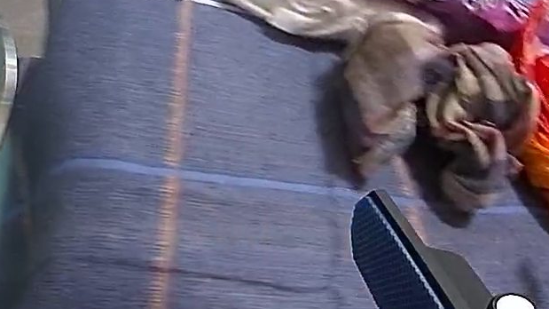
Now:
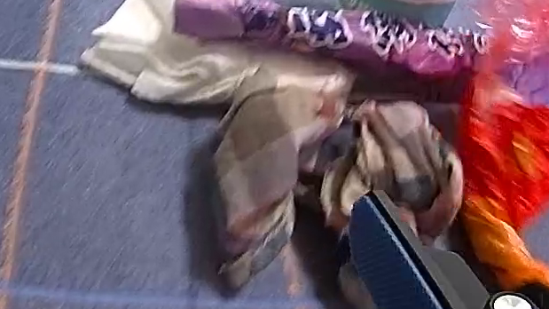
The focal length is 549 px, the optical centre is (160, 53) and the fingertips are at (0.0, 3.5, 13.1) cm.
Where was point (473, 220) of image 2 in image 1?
[528, 152]
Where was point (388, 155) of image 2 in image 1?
[481, 81]
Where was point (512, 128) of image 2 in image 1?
out of view
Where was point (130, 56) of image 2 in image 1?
out of view
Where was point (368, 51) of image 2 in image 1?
[460, 5]
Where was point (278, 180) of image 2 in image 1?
[405, 87]
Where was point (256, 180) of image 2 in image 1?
[387, 87]
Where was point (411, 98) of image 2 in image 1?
[494, 42]
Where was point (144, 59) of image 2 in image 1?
out of view
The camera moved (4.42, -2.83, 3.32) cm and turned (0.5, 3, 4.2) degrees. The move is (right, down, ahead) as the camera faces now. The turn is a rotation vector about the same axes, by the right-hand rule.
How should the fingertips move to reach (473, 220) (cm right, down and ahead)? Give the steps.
Match in image 1: (528, 152)
Lens distortion: too large to triangulate
Depth ~ 16.1 cm
Right of the camera ~ 10.8 cm
Down from the camera ~ 5.8 cm
Offset = (right, down, depth) - fingertips = (10.8, 5.8, 16.1) - (0.0, 3.5, 13.1) = (10.8, 2.3, 3.0) cm
Between the fingers? no
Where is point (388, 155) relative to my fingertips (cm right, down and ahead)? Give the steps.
Match in image 1: (481, 81)
Lens distortion: too large to triangulate
Depth ~ 15.8 cm
Right of the camera ~ 7.1 cm
Down from the camera ~ 3.2 cm
Offset = (right, down, depth) - fingertips = (7.1, 3.2, 15.8) - (0.0, 3.5, 13.1) = (7.1, -0.3, 2.7) cm
Between the fingers? no
